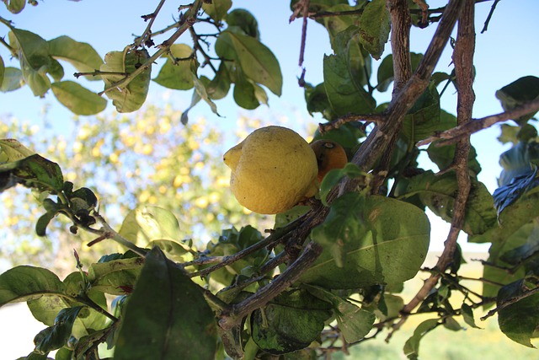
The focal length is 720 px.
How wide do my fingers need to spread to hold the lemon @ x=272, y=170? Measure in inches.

Roughly 2.7 inches.

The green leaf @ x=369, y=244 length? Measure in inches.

Roughly 4.1 inches.

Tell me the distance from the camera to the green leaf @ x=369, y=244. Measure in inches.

Roughly 21.5 inches.

